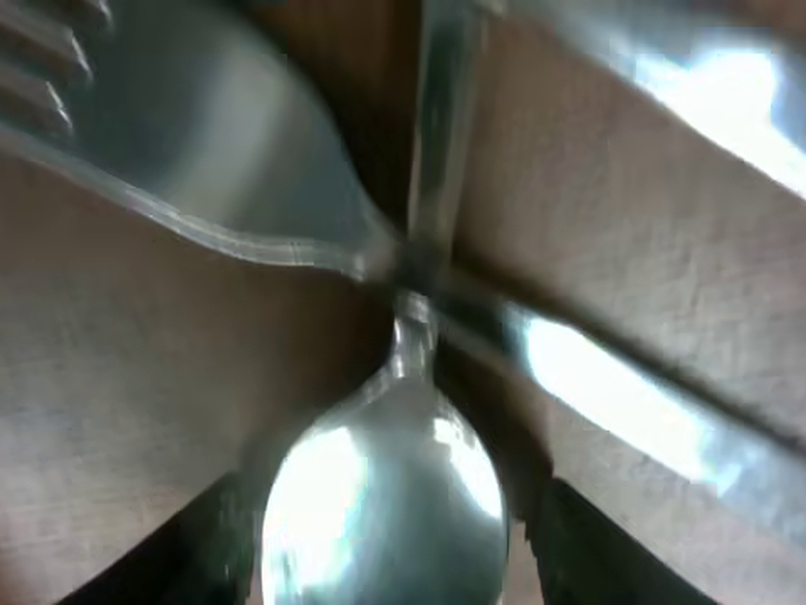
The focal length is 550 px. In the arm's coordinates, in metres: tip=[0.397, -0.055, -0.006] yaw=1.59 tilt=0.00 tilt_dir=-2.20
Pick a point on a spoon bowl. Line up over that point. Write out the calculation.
Spoon bowl: at (387, 494)
Where the gripper would land: (388, 500)
Gap right in the image ≈ 0.000 m
Gap up in the image ≈ 0.007 m
Image right, in the arm's axes = (cos(yaw), sin(yaw)) = (cos(1.59), sin(1.59)) = (-0.019, 1.000)
Image up, in the arm's axes = (-sin(yaw), cos(yaw)) = (-1.000, -0.019)
Move = gap right * image right + gap up * image up = 0.000 * (-0.019, 1.000) + 0.007 * (-1.000, -0.019) = (-0.007, 0.000) m
New position = tip + move = (0.397, -0.055) + (-0.007, 0.000) = (0.390, -0.055) m
Length of the move = sqrt((-0.007)^2 + 0.000^2) = 0.007 m
Lined up before the move (within 0.02 m)? 0.007 < 0.02, so yes
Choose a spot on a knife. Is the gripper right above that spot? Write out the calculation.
Knife: at (751, 115)
Where the gripper would land: (388, 500)
Gap right in the image ≈ 0.046 m
Gap up in the image ≈ 0.064 m
Image right, in the arm's axes = (cos(yaw), sin(yaw)) = (cos(1.59), sin(1.59)) = (-0.019, 1.000)
Image up, in the arm's axes = (-sin(yaw), cos(yaw)) = (-1.000, -0.019)
Move = gap right * image right + gap up * image up = 0.046 * (-0.019, 1.000) + 0.064 * (-1.000, -0.019) = (-0.065, 0.045) m
New position = tip + move = (0.397, -0.055) + (-0.065, 0.045) = (0.332, -0.010) m
Length of the move = sqrt((-0.065)^2 + 0.045^2) = 0.079 m
Lined up (within 0.02 m)? 0.079 >= 0.02, so no
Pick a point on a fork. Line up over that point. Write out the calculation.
Fork: at (177, 136)
Where the gripper would land: (388, 500)
Gap right in the image ≈ -0.027 m
Gap up in the image ≈ 0.061 m
Image right, in the arm's axes = (cos(yaw), sin(yaw)) = (cos(1.59), sin(1.59)) = (-0.019, 1.000)
Image up, in the arm's axes = (-sin(yaw), cos(yaw)) = (-1.000, -0.019)
Move = gap right * image right + gap up * image up = -0.027 * (-0.019, 1.000) + 0.061 * (-1.000, -0.019) = (-0.060, -0.028) m
New position = tip + move = (0.397, -0.055) + (-0.060, -0.028) = (0.337, -0.083) m
Length of the move = sqrt((-0.060)^2 + (-0.028)^2) = 0.066 m
Lined up before the move (within 0.02 m)? 0.066 >= 0.02, so no
